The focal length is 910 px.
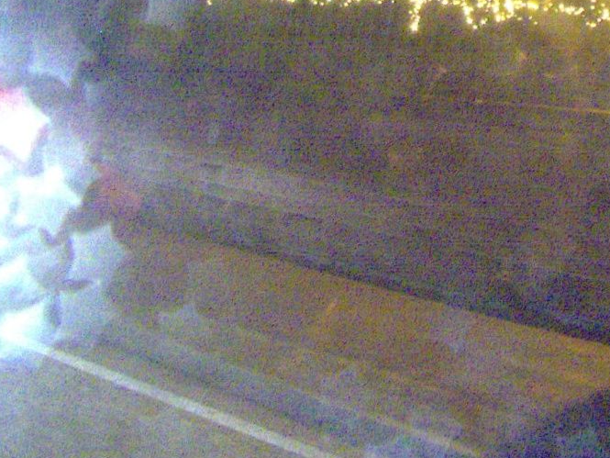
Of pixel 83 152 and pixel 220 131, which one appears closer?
pixel 220 131

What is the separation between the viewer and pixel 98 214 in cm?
1055

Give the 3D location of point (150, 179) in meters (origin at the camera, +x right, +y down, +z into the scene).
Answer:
(-1.65, -0.54, 10.19)

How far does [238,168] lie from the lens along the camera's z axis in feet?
30.3

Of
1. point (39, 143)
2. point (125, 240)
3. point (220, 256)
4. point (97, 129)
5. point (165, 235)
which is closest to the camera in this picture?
point (220, 256)

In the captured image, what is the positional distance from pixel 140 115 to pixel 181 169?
3.25 ft

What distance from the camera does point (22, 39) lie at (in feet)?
41.7

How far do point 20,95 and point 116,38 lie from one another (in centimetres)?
183

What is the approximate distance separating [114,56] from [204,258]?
324 cm

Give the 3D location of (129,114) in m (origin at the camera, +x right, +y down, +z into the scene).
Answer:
(-1.96, -1.26, 10.56)

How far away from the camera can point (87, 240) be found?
8490 mm

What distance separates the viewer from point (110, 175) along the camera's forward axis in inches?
424

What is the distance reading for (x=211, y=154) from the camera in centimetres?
951

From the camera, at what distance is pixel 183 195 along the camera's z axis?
9.64 metres

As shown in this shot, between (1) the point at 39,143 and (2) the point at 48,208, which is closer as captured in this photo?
(2) the point at 48,208

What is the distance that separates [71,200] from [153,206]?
1.55 meters

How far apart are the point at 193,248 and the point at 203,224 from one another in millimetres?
274

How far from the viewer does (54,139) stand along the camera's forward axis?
11.7 metres

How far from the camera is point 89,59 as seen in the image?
1141cm

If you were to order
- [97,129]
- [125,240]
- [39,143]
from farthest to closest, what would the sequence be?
[39,143] → [97,129] → [125,240]

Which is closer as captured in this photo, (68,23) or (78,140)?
(78,140)

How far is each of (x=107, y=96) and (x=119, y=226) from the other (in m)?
1.65

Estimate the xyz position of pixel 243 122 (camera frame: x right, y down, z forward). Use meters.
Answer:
(-0.60, -1.03, 9.24)
